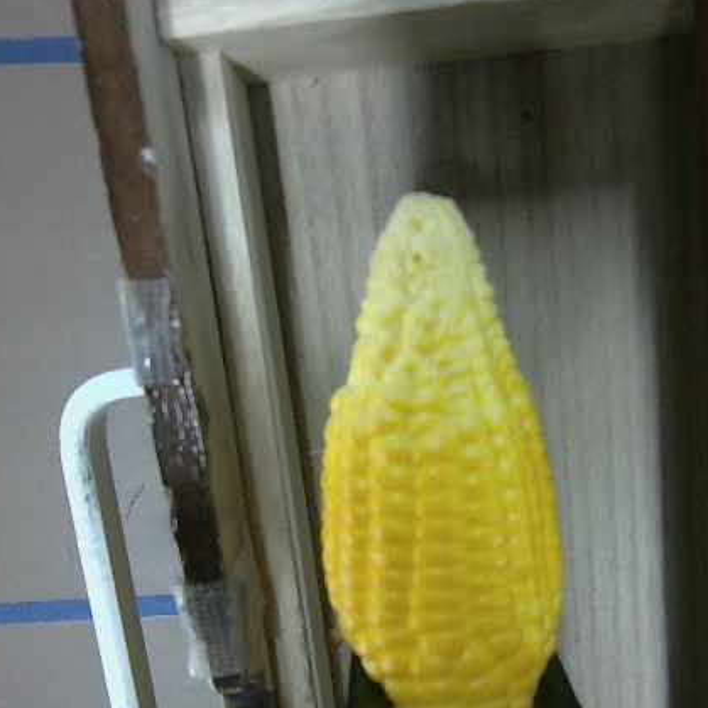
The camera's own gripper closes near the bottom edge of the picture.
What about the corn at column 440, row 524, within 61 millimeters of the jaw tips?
Yes
